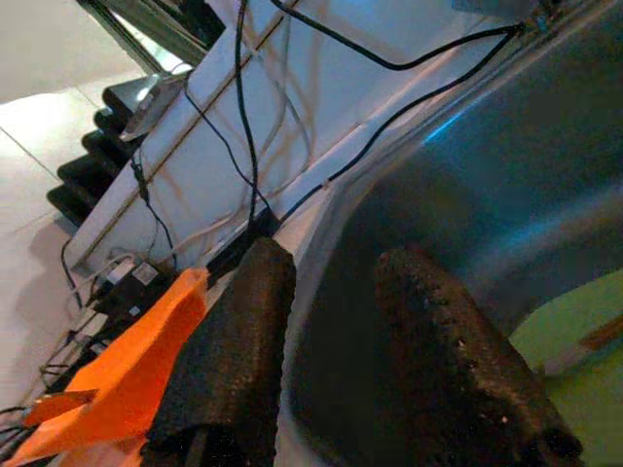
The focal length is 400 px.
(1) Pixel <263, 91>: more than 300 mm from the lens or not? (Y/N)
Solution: Y
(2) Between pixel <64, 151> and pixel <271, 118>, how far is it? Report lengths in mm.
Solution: Around 746 mm, point to point.
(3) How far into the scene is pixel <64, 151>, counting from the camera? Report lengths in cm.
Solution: The depth is 99 cm.
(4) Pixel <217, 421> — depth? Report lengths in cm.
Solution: 5 cm.
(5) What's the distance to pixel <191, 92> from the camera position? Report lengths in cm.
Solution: The depth is 53 cm.
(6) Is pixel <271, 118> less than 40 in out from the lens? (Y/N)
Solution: Y
